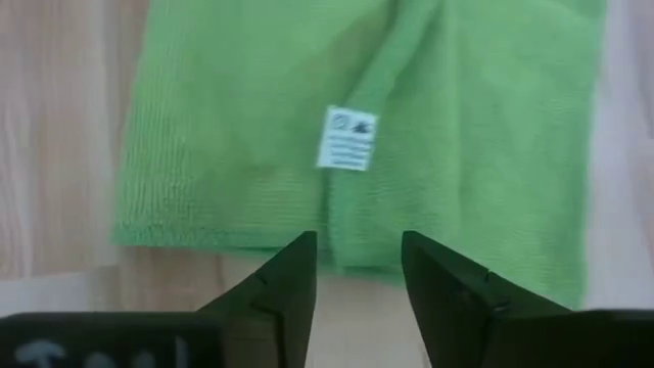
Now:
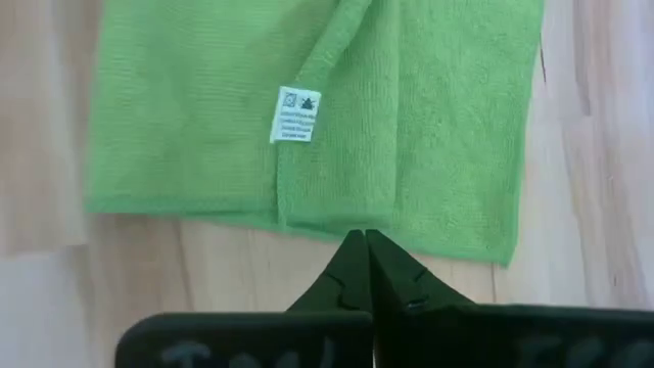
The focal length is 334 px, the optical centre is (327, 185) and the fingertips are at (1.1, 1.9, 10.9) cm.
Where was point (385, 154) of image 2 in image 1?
[449, 186]
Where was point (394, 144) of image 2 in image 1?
[458, 175]
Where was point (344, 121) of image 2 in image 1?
[403, 150]
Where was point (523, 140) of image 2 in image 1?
[586, 171]
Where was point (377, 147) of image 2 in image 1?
[440, 179]
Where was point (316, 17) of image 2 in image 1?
[369, 37]
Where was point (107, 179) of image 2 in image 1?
[139, 206]
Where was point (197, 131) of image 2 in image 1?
[239, 155]
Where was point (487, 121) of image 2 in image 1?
[547, 150]
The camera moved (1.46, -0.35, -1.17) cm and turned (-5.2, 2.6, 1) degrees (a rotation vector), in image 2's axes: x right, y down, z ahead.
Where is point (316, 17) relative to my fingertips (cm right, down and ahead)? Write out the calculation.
In image 1: (369, 37)
Lens distortion: small
Without the rotation = (369, 37) rotated by (5.2, -2.6, -1) degrees = (352, -1)
Shift in x = 352 - 316 = 36 px
Pixels from centre = 352 - 327 = 25 px
Depth = (focal length × move right - pixels from centre × move ahead) / shift = (334 × 1.46 - 25 × (-1.17)) / 36 = (487.64 - (-29.25)) / 36 = 516.89 / 36 = 14.4 cm
Right of the camera = (x - centre x) × depth / focal length = (316 - 327) × 14.4 / 334 = -0.5 cm
Down from the camera = (y - centre y) × depth / focal length = (17 - 185) × 14.4 / 334 = -7.2 cm
From the fingertips = (right, down, depth) - fingertips = (-0.5, -7.2, 14.4) - (1.1, 1.9, 10.9) = (-1.6, -9.1, 3.5) cm
Would the fingertips close on that exact spot? no
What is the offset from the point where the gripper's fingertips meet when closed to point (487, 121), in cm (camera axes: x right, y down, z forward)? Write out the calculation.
In image 1: (547, 150)
Lens distortion: small
Without the rotation = (547, 150) rotated by (5.2, -2.6, -1) degrees = (528, 117)
Shift in x = 528 - 487 = 41 px
Pixels from centre = 528 - 327 = 201 px
Depth = (focal length × move right - pixels from centre × move ahead) / shift = (334 × 1.46 - 201 × (-1.17)) / 41 = (487.64 - (-235.17)) / 41 = 722.81 / 41 = 17.6 cm
Right of the camera = (x - centre x) × depth / focal length = (487 - 327) × 17.6 / 334 = 8.4 cm
Down from the camera = (y - centre y) × depth / focal length = (121 - 185) × 17.6 / 334 = -3.4 cm
From the fingertips = (right, down, depth) - fingertips = (8.4, -3.4, 17.6) - (1.1, 1.9, 10.9) = (7.3, -5.3, 6.7) cm
Would the fingertips close on that exact spot? no
